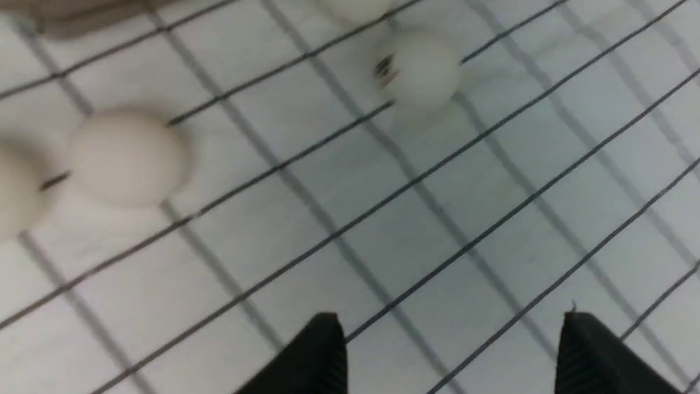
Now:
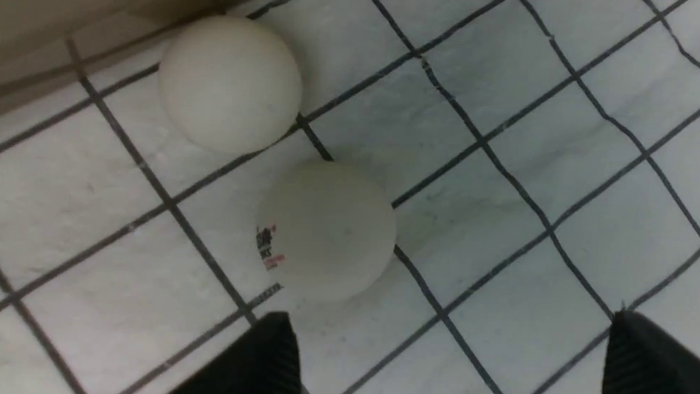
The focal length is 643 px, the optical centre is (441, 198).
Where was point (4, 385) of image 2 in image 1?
[218, 150]
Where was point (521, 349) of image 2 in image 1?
[532, 162]
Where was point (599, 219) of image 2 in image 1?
[577, 90]
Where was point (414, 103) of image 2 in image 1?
[456, 9]
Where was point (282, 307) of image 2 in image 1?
[383, 122]
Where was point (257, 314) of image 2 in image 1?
[368, 125]
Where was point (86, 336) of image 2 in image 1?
[266, 127]
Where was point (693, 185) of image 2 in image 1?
[635, 75]
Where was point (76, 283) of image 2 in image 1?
[257, 95]
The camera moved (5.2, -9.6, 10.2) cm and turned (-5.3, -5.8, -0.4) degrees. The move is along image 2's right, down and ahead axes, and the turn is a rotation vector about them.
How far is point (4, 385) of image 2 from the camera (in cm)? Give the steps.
Same point in image 1: (218, 150)
Lens distortion: small
Corrected for the turn = (218, 150) rotated by (5.3, 5.8, 0.4) degrees = (287, 91)
Parallax in y = 91 - 385 = -294 px
Pixels from centre = 91 - 198 = -107 px
Depth = (focal length × move down - pixels from centre × move ahead) / parallax = (643 × (-9.6) - (-107) × 10.2) / (-294) = (-6172.8 - (-1091.4)) / (-294) = -5081.4 / (-294) = 17.3 cm
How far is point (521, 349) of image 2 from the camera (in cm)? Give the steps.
Same point in image 1: (532, 162)
Lens distortion: small
Corrected for the turn = (532, 162) rotated by (5.3, 5.8, 0.4) degrees = (601, 101)
Parallax in y = 101 - 349 = -248 px
Pixels from centre = 101 - 198 = -97 px
Depth = (focal length × move down - pixels from centre × move ahead) / parallax = (643 × (-9.6) - (-97) × 10.2) / (-248) = (-6172.8 - (-989.4)) / (-248) = -5183.4 / (-248) = 20.9 cm
